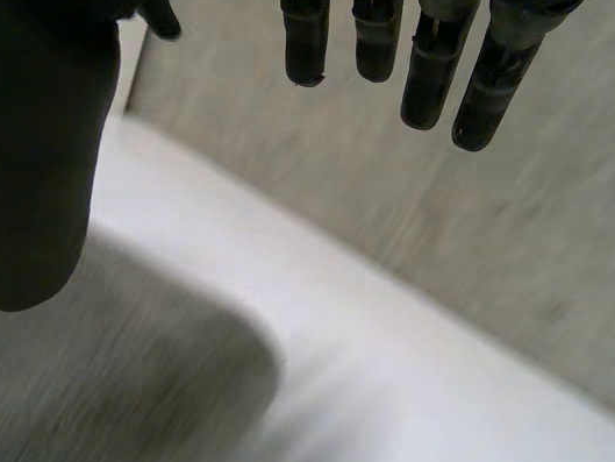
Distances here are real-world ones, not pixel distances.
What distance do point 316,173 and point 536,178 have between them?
0.29 metres

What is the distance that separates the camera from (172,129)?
821 millimetres

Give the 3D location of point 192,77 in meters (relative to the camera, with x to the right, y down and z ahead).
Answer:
(-0.199, -0.265, 0.788)

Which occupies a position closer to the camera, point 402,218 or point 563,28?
point 563,28

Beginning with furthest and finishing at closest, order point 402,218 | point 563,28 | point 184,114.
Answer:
point 184,114, point 402,218, point 563,28

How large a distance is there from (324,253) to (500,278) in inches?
8.71

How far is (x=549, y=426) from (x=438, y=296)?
0.19m

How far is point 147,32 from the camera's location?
81.7 centimetres

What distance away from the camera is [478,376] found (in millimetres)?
503

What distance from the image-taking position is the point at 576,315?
53.7 centimetres

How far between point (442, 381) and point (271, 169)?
407mm

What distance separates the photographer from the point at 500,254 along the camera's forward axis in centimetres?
57.1

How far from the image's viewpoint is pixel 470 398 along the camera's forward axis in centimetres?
46.5

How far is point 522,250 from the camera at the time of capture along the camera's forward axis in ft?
1.83

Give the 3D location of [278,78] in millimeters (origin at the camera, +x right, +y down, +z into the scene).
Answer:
(-45, -233, 704)

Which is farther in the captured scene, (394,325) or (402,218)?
(402,218)

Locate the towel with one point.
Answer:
[71, 421]

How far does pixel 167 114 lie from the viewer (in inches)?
32.42
